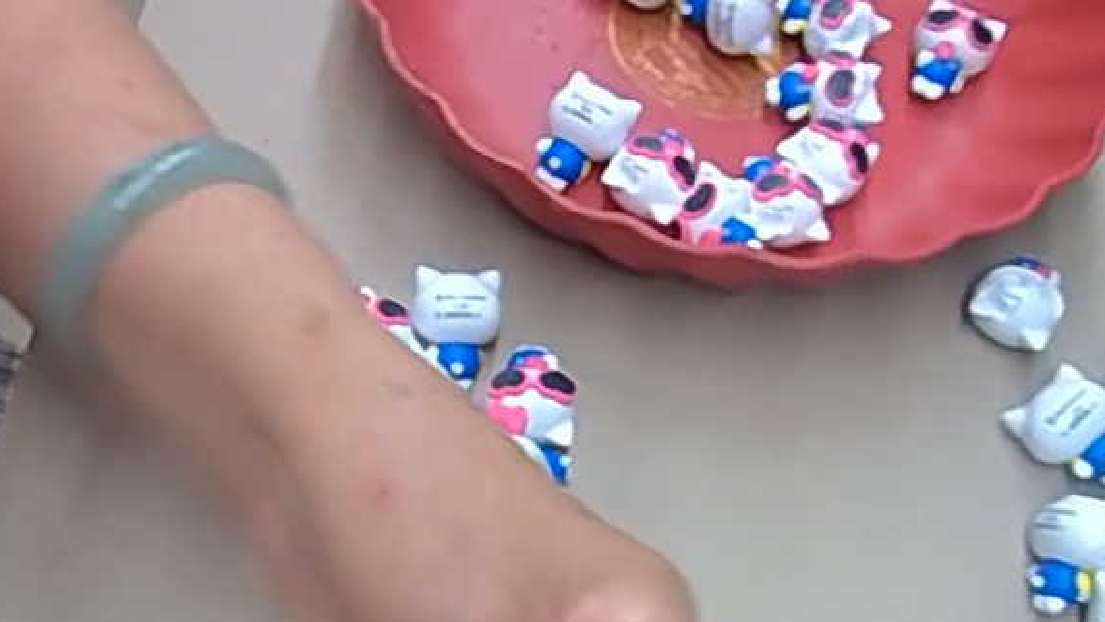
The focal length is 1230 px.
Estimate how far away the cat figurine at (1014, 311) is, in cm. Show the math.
Edge pixels: (963, 305), (1066, 305)
Real size ≈ 3.1 cm
Size in pixels = 1066 - 963 = 103 px
Depth = focal length * real size / size in pixels = 1230 * 3.1 / 103 = 37.0 cm
